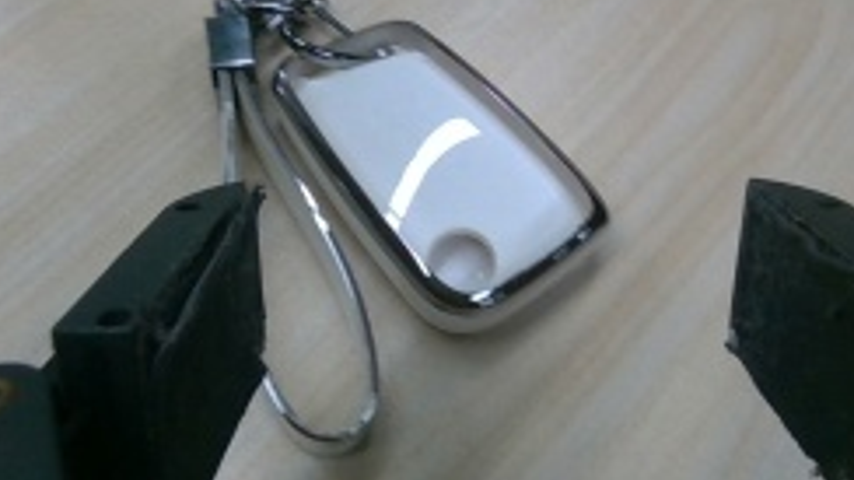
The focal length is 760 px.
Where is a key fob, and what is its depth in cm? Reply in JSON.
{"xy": [474, 211], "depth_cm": 14.6}
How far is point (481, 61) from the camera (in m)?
0.179
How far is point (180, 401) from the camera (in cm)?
7.2
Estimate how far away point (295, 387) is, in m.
0.140
